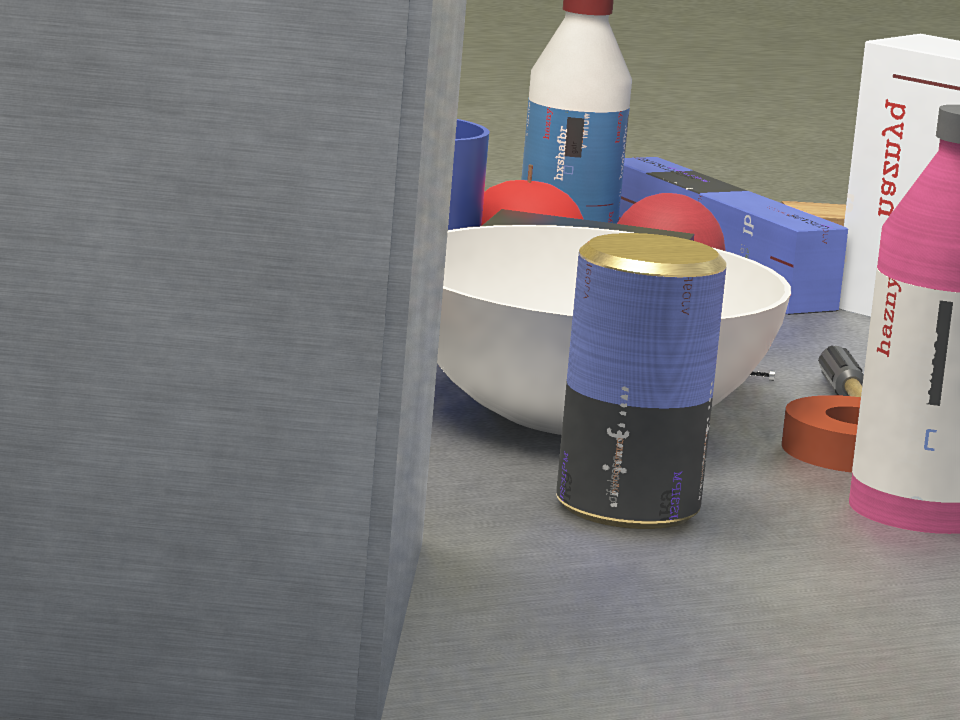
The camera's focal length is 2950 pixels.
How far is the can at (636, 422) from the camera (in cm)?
133.5
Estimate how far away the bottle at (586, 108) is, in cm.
177.0
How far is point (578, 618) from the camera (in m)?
1.199
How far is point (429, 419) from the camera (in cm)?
123.5
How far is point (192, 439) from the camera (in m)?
1.021
